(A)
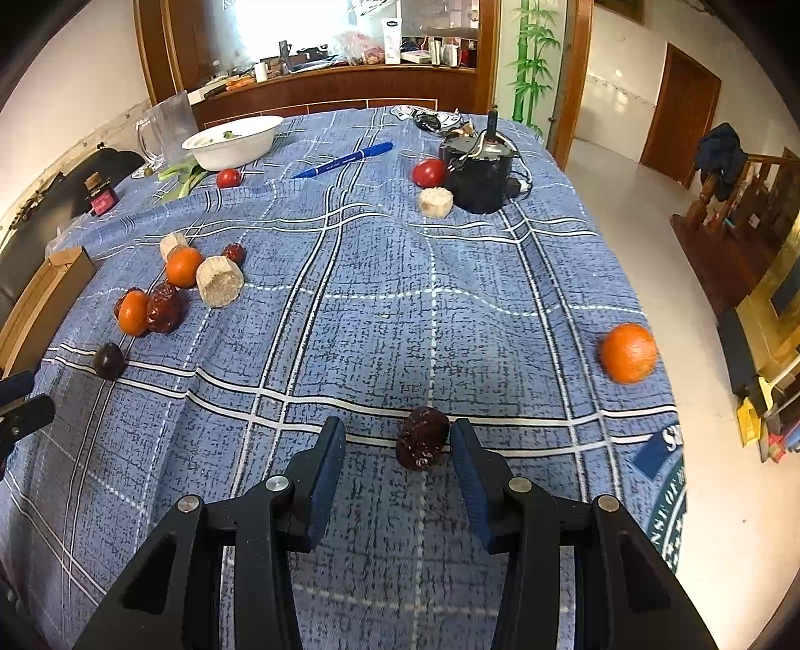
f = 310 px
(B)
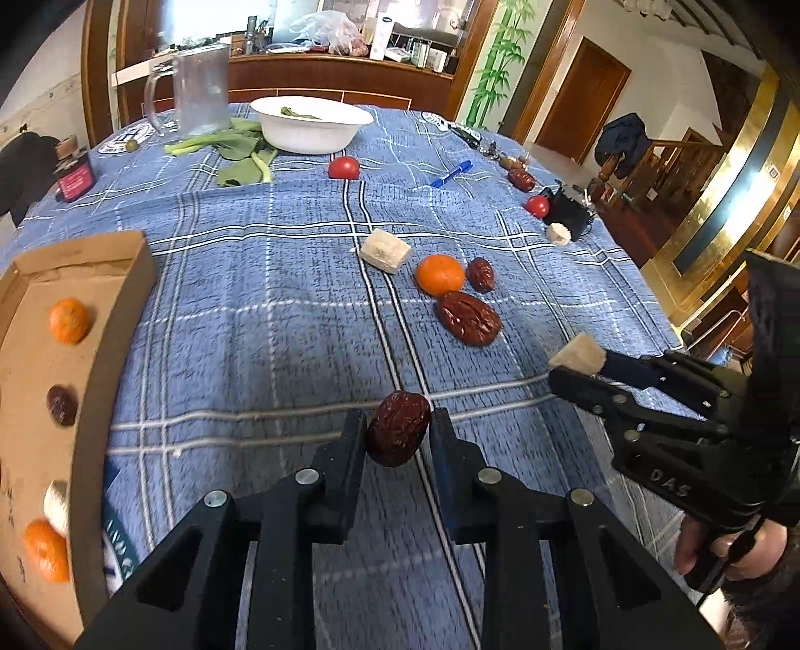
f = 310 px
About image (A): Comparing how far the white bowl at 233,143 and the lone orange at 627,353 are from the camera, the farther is the white bowl.
